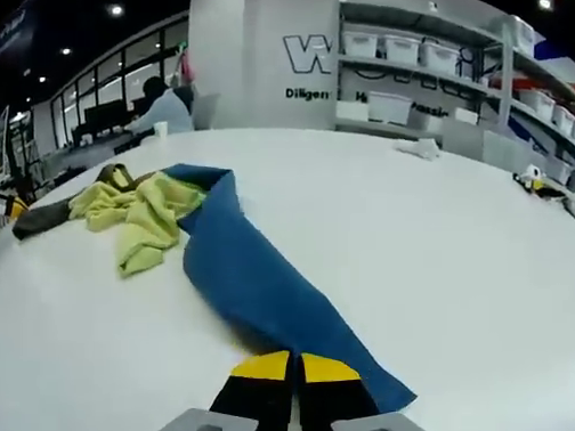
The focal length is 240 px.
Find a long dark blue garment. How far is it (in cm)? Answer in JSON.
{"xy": [240, 274], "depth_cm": 16.5}
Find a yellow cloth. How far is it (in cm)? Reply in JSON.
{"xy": [148, 211], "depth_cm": 24.7}
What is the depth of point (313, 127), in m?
2.388
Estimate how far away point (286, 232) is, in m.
0.260
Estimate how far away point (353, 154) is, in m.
0.562
